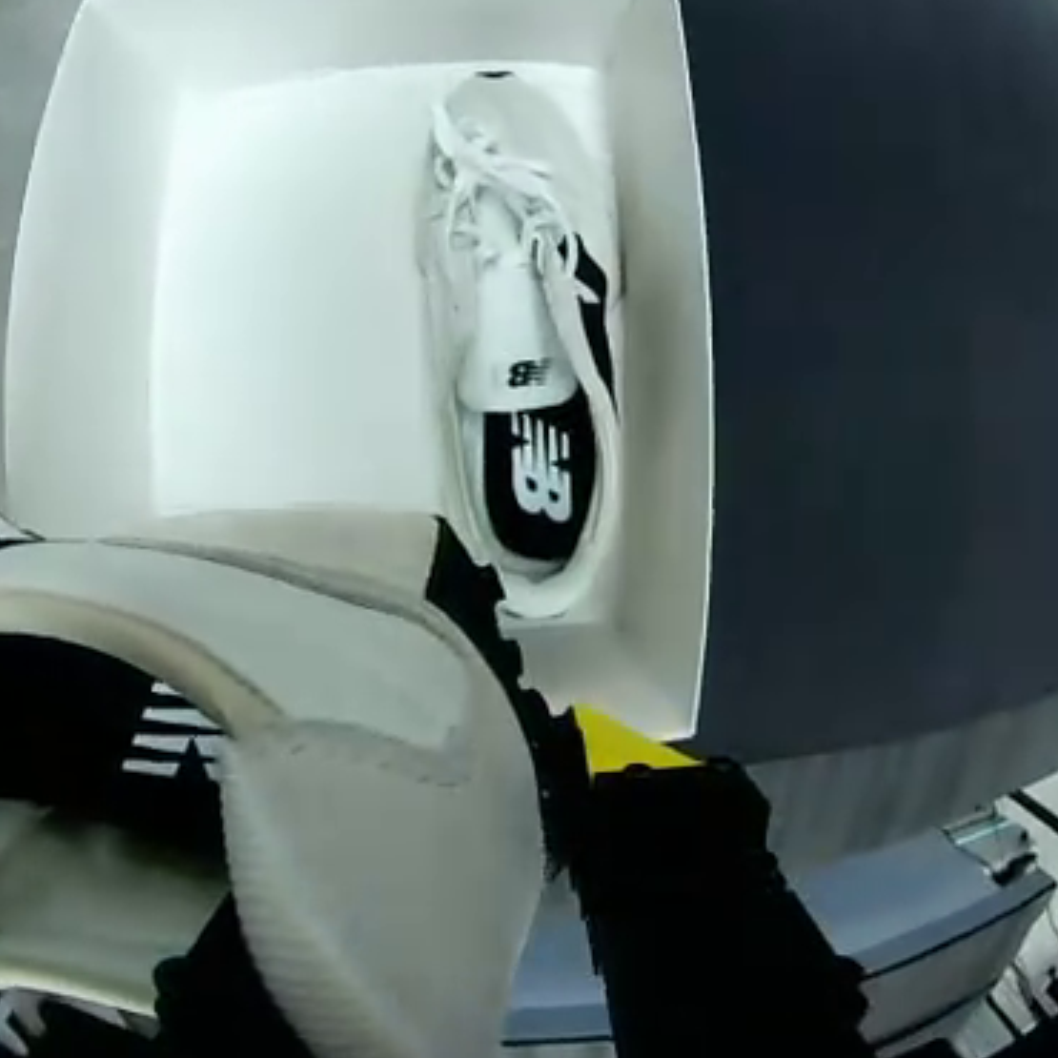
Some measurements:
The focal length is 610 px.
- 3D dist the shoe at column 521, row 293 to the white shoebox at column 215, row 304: 20.1 centimeters
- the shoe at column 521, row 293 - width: 8.4 centimeters
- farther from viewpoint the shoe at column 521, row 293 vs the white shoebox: The white shoebox
